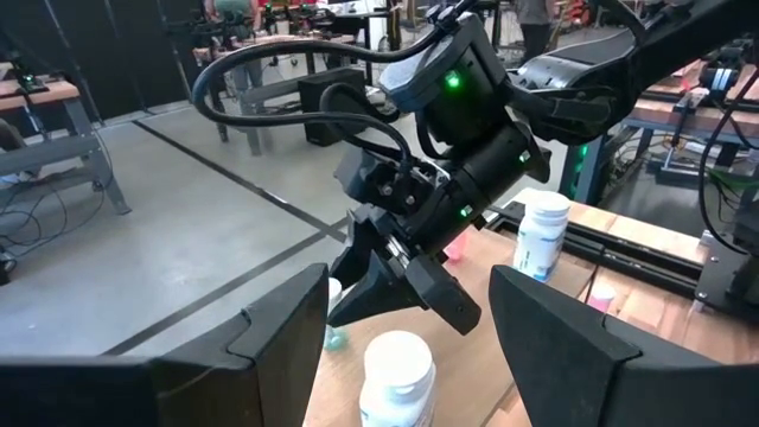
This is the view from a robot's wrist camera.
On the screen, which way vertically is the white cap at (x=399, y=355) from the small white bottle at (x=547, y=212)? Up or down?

down

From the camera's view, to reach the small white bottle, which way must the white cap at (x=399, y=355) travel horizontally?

right

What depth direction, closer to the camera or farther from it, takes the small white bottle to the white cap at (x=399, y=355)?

closer

